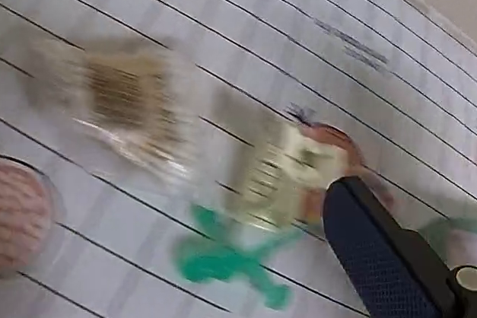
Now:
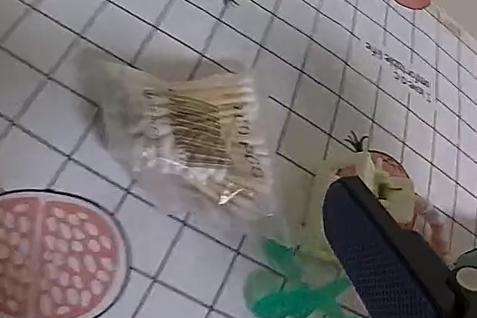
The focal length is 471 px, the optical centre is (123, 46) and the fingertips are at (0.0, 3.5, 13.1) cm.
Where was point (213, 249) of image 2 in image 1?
[137, 209]
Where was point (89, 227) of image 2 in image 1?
[23, 186]
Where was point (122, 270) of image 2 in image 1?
[51, 225]
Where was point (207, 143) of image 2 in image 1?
[125, 108]
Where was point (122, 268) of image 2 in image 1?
[51, 224]
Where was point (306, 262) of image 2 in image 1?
[233, 227]
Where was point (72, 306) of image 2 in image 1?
[5, 256]
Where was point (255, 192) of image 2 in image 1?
[173, 155]
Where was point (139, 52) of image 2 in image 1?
[78, 31]
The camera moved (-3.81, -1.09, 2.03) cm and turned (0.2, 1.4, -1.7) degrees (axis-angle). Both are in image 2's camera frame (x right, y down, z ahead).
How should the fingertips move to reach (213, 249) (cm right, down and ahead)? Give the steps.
Same point in image 1: (137, 209)
Lens distortion: too large to triangulate
Estimated depth ≈ 18.8 cm
Right of the camera ≈ 3.9 cm
Down from the camera ≈ 8.8 cm
Offset = (right, down, depth) - fingertips = (3.9, 8.8, 18.8) - (0.0, 3.5, 13.1) = (3.9, 5.3, 5.7) cm
Between the fingers? no
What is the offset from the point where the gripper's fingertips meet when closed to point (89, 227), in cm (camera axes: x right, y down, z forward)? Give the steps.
Same point in image 1: (23, 186)
Lens distortion: noticeable, but triangulation still works here
Corrected for the turn = (23, 186) rotated by (-0.2, -1.4, 1.7) degrees = (7, 185)
Shift in x = 7 - 89 = -82 px
Pixels from centre = 7 - 123 = -116 px
Depth = (focal length · move right - pixels from centre · move ahead) / shift = (471 · (-3.81) - (-116) · 2.03) / (-82) = (-1794.51 - (-235.48)) / (-82) = -1559.03 / (-82) = 19.0 cm
Right of the camera ≈ -1.4 cm
Down from the camera ≈ 7.8 cm
Offset = (right, down, depth) - fingertips = (-1.4, 7.8, 19.0) - (0.0, 3.5, 13.1) = (-1.4, 4.3, 5.9) cm
Between the fingers? no
